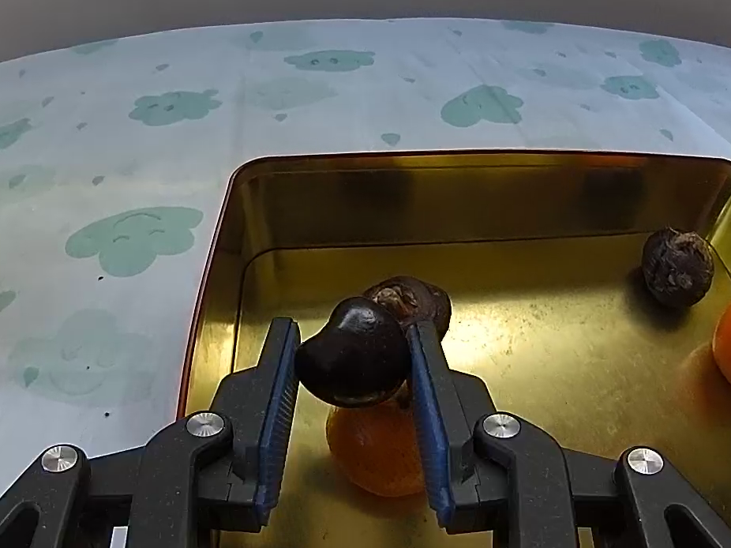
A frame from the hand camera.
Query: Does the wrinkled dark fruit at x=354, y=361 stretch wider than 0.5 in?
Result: yes
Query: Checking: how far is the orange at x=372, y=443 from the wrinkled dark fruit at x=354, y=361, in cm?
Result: 3 cm
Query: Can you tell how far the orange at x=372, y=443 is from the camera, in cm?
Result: 12 cm
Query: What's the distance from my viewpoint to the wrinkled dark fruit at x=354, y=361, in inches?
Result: 4 in
